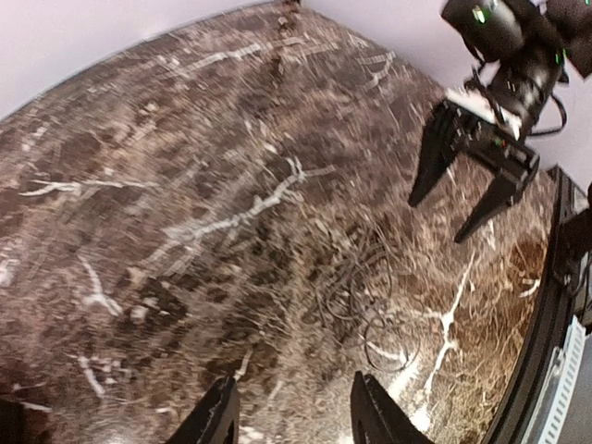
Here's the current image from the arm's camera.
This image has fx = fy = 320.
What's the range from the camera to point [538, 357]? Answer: Close to 0.276 m.
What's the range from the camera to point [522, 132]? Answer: Close to 0.204 m.
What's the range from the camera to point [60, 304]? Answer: Close to 0.226 m.
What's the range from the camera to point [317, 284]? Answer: Close to 0.282 m.
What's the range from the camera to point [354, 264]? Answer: Close to 0.299 m.
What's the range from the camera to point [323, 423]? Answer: Close to 0.221 m.
